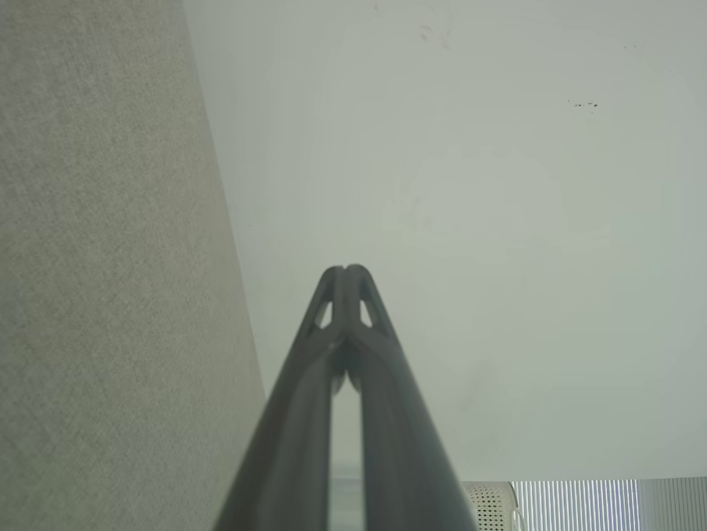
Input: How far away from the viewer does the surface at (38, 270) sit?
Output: approximately 0.161m
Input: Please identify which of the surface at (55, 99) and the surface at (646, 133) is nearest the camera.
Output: the surface at (55, 99)
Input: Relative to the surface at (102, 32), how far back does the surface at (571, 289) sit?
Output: approximately 0.490m
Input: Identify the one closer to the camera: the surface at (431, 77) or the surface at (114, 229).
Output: the surface at (114, 229)
